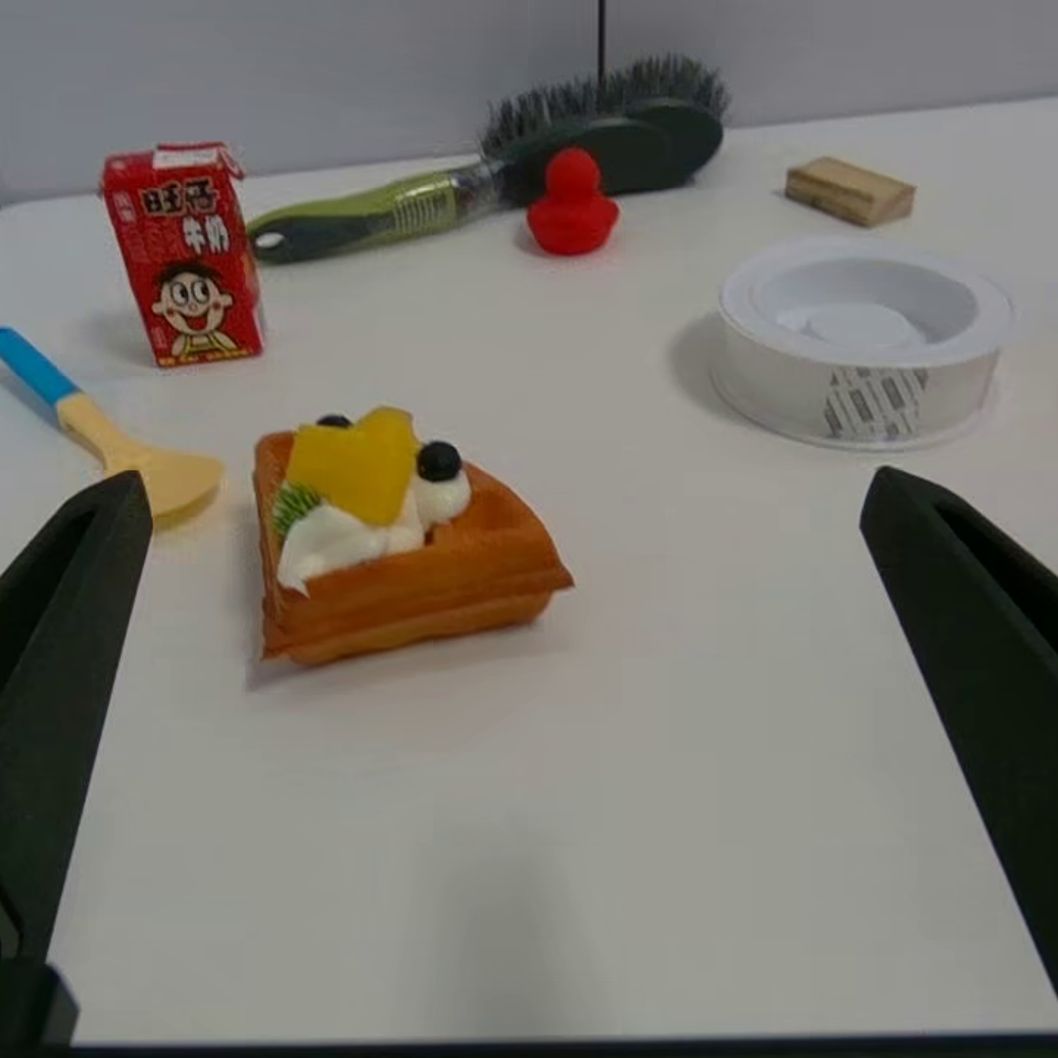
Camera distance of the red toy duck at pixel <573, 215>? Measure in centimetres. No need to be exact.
Maybe 47 centimetres.
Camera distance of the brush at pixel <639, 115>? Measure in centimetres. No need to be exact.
Maybe 51 centimetres.
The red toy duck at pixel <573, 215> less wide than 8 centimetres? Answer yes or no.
Yes
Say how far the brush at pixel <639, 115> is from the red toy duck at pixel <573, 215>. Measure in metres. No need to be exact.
Approximately 0.09 metres.
